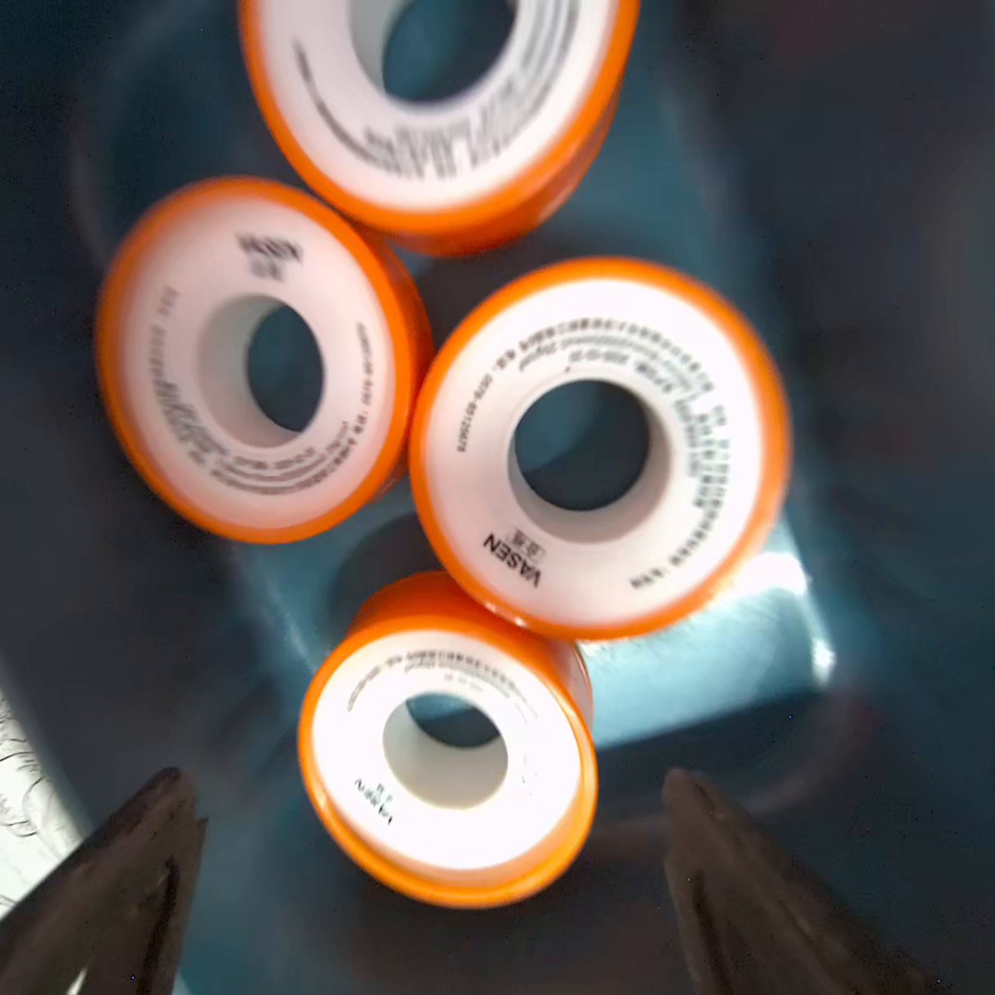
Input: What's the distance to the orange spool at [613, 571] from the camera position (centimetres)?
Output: 11.4 cm.
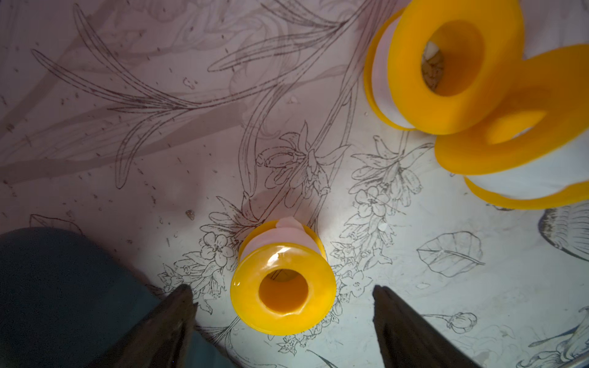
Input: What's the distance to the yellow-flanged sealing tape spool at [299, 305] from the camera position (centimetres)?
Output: 11.3 cm.
